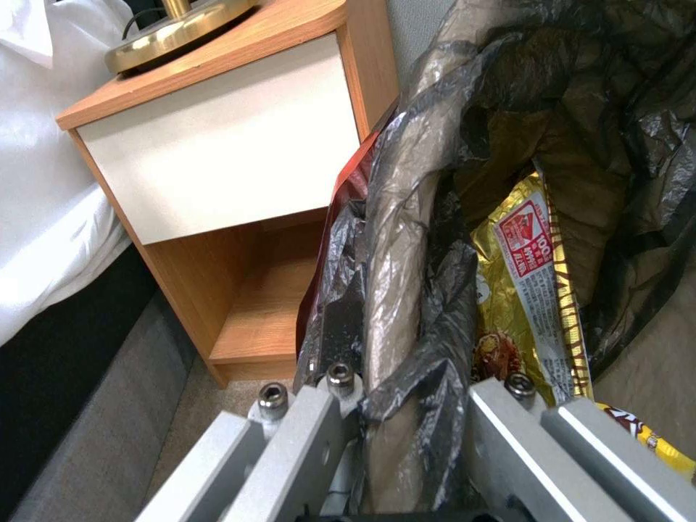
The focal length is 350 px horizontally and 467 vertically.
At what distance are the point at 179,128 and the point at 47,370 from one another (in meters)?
0.28

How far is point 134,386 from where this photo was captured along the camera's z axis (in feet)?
1.85

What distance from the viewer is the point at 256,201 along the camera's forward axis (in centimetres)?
44.7

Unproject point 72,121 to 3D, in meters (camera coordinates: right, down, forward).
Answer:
(-0.306, -0.121, 0.399)

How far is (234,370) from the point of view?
647mm

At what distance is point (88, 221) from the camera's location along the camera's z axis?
45.3 centimetres

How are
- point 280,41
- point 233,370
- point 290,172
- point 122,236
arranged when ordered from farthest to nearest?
point 233,370, point 122,236, point 290,172, point 280,41

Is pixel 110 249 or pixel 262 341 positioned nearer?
pixel 110 249

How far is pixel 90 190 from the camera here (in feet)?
1.54

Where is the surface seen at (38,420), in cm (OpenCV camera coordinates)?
(-36.3, 13.8, 42.3)

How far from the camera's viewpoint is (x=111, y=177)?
17.62 inches

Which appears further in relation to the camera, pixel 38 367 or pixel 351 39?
pixel 38 367

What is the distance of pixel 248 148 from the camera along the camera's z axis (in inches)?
15.75

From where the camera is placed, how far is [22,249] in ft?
1.25

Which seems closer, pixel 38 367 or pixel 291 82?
pixel 291 82

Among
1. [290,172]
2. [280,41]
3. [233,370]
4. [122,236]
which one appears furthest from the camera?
[233,370]

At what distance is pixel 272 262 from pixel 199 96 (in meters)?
0.40

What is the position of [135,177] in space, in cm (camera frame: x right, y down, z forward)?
(-26.1, -8.2, 44.3)

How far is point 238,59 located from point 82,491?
452 millimetres

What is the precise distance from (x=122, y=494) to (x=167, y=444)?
0.341 feet

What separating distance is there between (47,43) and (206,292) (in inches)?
13.16

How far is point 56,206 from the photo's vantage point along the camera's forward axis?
0.42 metres

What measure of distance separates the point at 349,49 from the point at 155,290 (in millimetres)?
485
